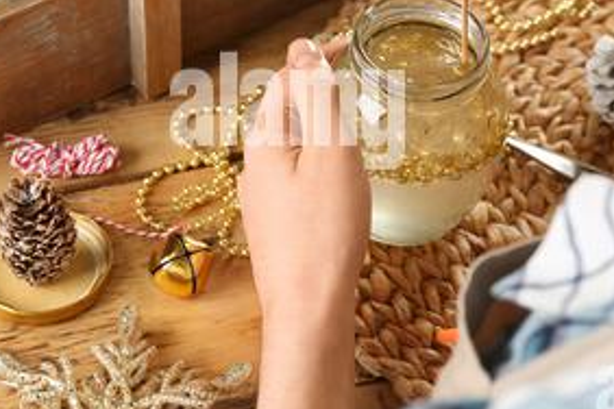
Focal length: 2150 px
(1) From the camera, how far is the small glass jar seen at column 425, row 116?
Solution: 1.034 meters
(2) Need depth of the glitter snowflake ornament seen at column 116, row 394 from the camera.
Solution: 1.010 meters
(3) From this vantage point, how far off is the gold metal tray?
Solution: 1.055 meters
